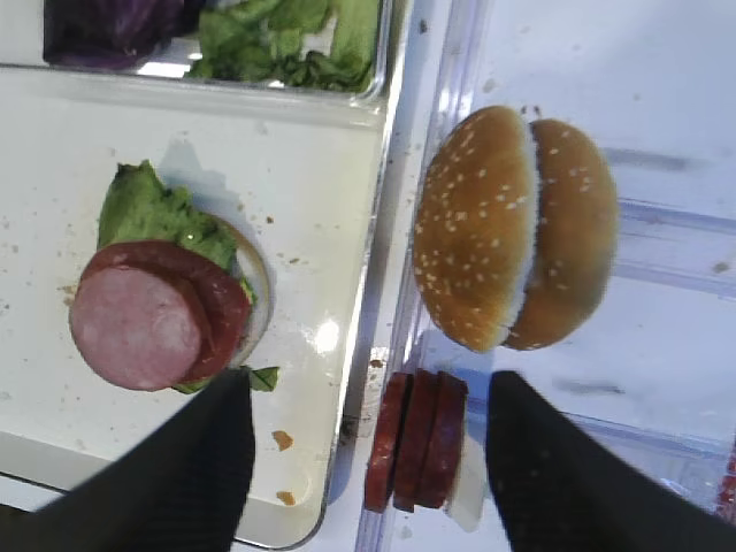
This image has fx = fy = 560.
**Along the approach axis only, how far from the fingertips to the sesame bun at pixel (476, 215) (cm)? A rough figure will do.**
8 centimeters

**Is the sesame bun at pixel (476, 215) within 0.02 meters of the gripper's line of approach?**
nope

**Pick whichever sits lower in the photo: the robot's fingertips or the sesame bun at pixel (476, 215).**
the robot's fingertips

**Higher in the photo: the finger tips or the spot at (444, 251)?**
the spot at (444, 251)

